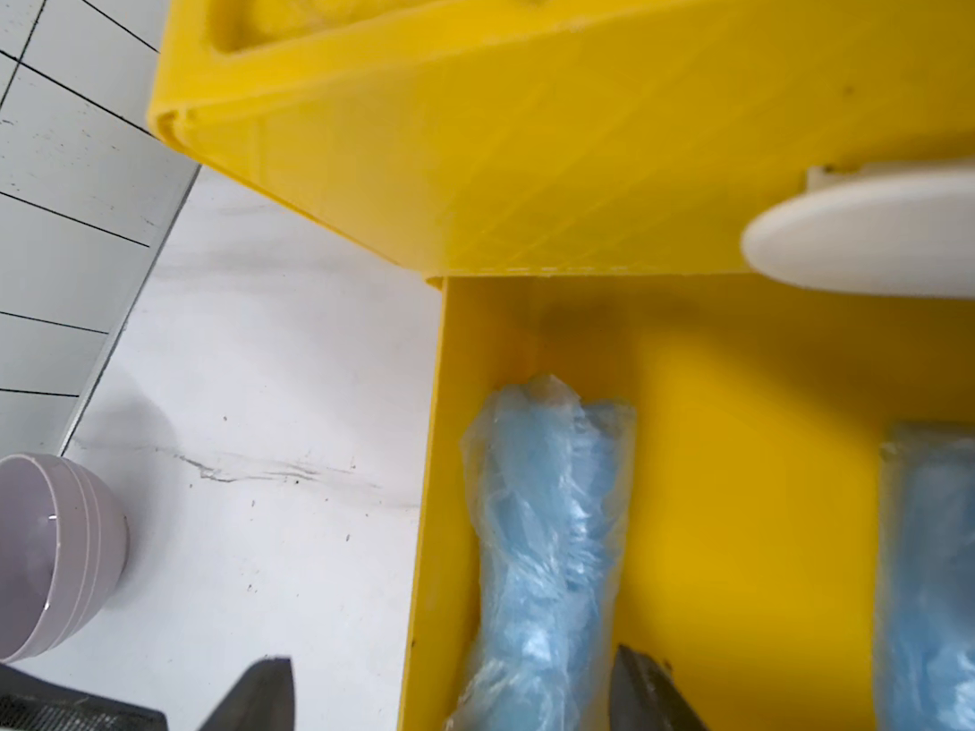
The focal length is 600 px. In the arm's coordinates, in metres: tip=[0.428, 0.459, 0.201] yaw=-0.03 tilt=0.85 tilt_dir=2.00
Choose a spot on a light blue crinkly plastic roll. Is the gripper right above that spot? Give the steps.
Light blue crinkly plastic roll: pixel (545, 446)
Going straight down, the gripper lands at: (578, 629)
Gap right in the picture ≈ -0.003 m
Gap up in the picture ≈ 0.043 m
Picture right, in the arm's axes = (cos(yaw), sin(yaw)) = (cos(-0.03), sin(-0.03)) = (1.000, -0.030)
Picture up, in the arm's axes = (-sin(yaw), cos(yaw)) = (0.030, 1.000)
Move = gap right × picture right + gap up × picture up = -0.003 × (1.000, -0.030) + 0.043 × (0.030, 1.000) = (-0.002, 0.043) m
New position = tip + move = (0.428, 0.459) + (-0.002, 0.043) = (0.426, 0.502) m
Distance to move = √((-0.002)² + 0.043²) = 0.043 m
Lined up (within 0.02 m)? 0.043 ≥ 0.02, so no
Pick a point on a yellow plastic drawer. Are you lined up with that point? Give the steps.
Yellow plastic drawer: pixel (766, 376)
Going straight down, the gripper lands at: (578, 629)
Gap right in the picture ≈ 0.051 m
Gap up in the picture ≈ 0.064 m
Picture right, in the arm's axes = (cos(yaw), sin(yaw)) = (cos(-0.03), sin(-0.03)) = (1.000, -0.030)
Picture up, in the arm's axes = (-sin(yaw), cos(yaw)) = (0.030, 1.000)
Move = gap right × picture right + gap up × picture up = 0.051 × (1.000, -0.030) + 0.064 × (0.030, 1.000) = (0.053, 0.062) m
New position = tip + move = (0.428, 0.459) + (0.053, 0.062) = (0.481, 0.521) m
Distance to move = √(0.053² + 0.062²) = 0.082 m
Lined up (within 0.02 m)? 0.082 ≥ 0.02, so no
